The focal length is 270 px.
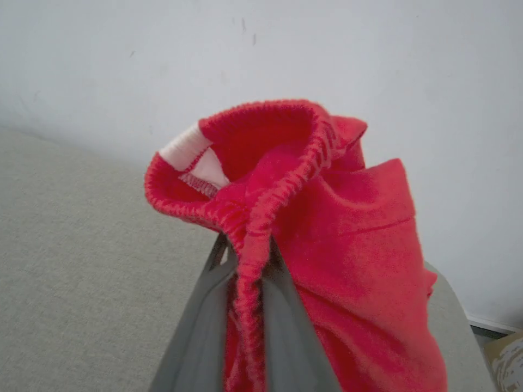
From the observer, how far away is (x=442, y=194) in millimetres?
509

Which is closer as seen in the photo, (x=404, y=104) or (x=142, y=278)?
(x=142, y=278)

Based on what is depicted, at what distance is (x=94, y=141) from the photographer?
0.545 metres

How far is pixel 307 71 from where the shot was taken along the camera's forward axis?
412mm

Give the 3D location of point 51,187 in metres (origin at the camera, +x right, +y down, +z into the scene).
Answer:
(-0.274, -0.012, 0.333)

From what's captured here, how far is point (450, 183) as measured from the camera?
492 mm

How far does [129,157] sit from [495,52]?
0.625 meters

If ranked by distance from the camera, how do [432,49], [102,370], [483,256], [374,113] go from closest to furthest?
[102,370], [432,49], [374,113], [483,256]

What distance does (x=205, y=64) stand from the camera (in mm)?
424

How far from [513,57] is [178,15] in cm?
45.6

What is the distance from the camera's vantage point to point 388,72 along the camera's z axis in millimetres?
399

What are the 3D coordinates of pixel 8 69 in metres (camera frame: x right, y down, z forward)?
(-0.464, -0.235, 0.468)

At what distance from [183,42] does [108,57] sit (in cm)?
13.3

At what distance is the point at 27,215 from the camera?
0.947ft

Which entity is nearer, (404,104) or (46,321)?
(46,321)

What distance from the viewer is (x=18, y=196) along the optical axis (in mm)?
305

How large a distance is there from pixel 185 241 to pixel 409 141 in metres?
0.388

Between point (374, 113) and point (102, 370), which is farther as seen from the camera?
point (374, 113)

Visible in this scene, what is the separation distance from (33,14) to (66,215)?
1.140ft

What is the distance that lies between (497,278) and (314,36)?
67.9 centimetres

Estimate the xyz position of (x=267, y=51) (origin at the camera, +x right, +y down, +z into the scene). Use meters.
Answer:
(0.009, -0.208, 0.402)

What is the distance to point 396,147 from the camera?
1.533 feet

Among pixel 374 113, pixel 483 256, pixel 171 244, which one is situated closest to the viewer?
pixel 171 244
